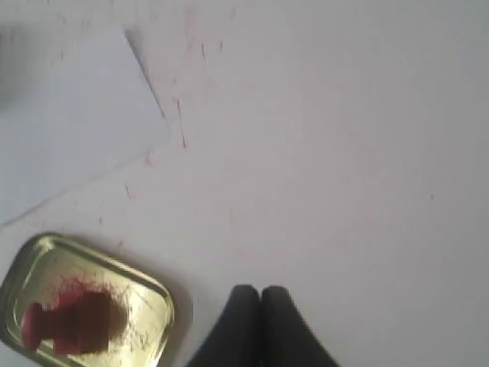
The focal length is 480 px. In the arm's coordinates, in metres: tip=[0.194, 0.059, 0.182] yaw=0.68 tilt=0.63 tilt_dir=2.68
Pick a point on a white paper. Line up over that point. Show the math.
White paper: at (64, 120)
Spot straight below the gripper: (336, 331)
Gap right in the image ≈ -0.203 m
Gap up in the image ≈ 0.153 m
Image right, in the arm's axes = (cos(yaw), sin(yaw)) = (cos(0.68), sin(0.68)) = (0.778, 0.629)
Image up, in the arm's axes = (-sin(yaw), cos(yaw)) = (-0.629, 0.778)
Move = gap right · image right + gap up · image up = -0.203 · (0.778, 0.629) + 0.153 · (-0.629, 0.778) = (-0.254, -0.009) m
Target = tip + move = (0.194, 0.059) + (-0.254, -0.009) = (-0.060, 0.050) m
Length of the move = √((-0.254)² + (-0.009)²) = 0.254 m
Lined up before the move (within 0.02 m)? 0.254 ≥ 0.02, so no
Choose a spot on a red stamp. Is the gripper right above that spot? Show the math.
Red stamp: at (64, 326)
Spot straight below the gripper: (336, 331)
Gap right in the image ≈ -0.160 m
Gap up in the image ≈ 0.001 m
Image right, in the arm's axes = (cos(yaw), sin(yaw)) = (cos(0.68), sin(0.68)) = (0.778, 0.629)
Image up, in the arm's axes = (-sin(yaw), cos(yaw)) = (-0.629, 0.778)
Move = gap right · image right + gap up · image up = -0.160 · (0.778, 0.629) + 0.001 · (-0.629, 0.778) = (-0.125, -0.100) m
Target = tip + move = (0.194, 0.059) + (-0.125, -0.100) = (0.069, -0.041) m
Length of the move = √((-0.125)² + (-0.100)²) = 0.160 m
Lined up (within 0.02 m)? 0.160 ≥ 0.02, so no
